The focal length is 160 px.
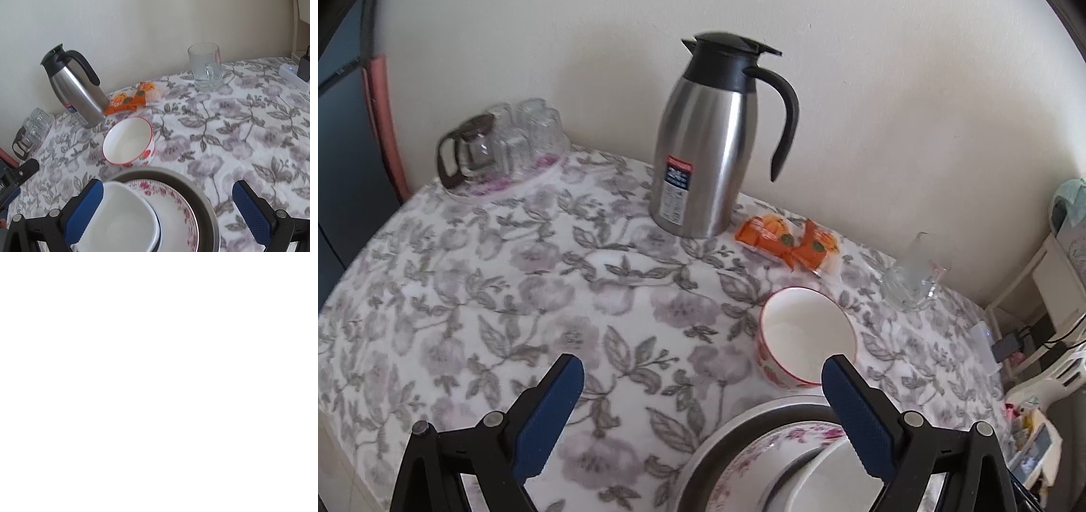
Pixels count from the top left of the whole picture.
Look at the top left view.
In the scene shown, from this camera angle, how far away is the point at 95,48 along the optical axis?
457mm

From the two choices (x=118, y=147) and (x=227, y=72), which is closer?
(x=118, y=147)

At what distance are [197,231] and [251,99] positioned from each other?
0.32 m

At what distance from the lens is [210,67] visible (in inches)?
12.76

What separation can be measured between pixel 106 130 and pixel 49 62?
259mm

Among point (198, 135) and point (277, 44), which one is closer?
point (198, 135)

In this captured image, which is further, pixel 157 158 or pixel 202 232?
pixel 157 158

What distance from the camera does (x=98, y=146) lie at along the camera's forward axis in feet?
1.29

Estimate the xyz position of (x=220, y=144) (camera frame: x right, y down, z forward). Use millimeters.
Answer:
(128, 37, 285)

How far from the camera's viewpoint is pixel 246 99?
1.073ft

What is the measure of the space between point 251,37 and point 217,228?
1.850 feet

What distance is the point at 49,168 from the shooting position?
1.434ft

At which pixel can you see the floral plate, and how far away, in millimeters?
[179,221], 199 millimeters

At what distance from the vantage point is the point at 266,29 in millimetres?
359

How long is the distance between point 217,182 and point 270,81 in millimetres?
329

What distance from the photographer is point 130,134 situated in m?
0.36

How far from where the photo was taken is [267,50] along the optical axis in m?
0.41

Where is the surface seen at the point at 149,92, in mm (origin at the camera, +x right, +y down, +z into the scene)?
(-15, -89, 407)
